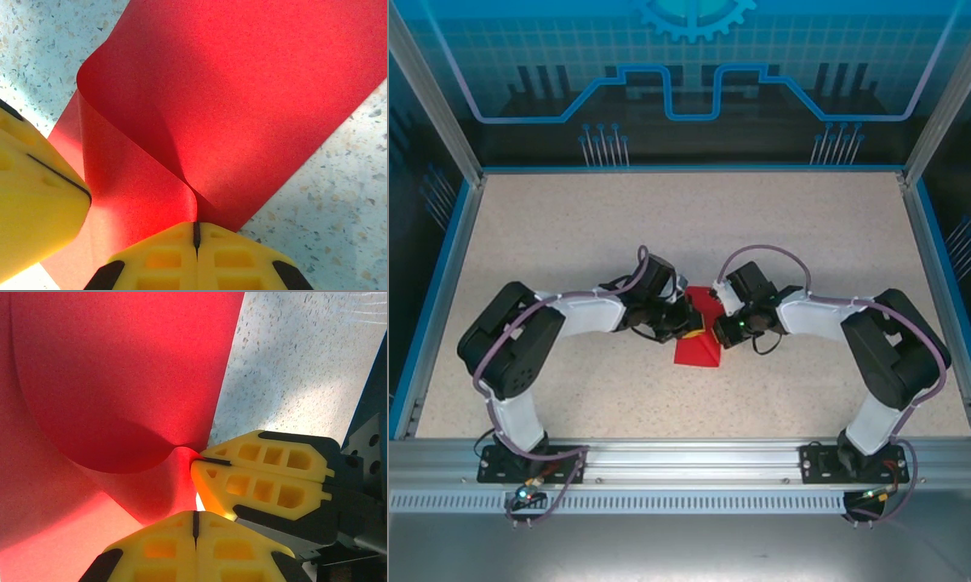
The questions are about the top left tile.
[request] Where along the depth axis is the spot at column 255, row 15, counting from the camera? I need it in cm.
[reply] Approximately 8.6 centimeters.
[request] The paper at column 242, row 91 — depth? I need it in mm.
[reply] Approximately 88 millimeters.
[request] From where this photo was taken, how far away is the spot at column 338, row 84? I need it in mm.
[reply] Approximately 78 millimeters.
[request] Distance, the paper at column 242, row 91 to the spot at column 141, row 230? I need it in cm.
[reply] Approximately 7.1 centimeters.
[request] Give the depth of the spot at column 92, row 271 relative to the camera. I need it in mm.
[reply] Approximately 114 millimeters.
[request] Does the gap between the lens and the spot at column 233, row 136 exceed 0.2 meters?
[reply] No.
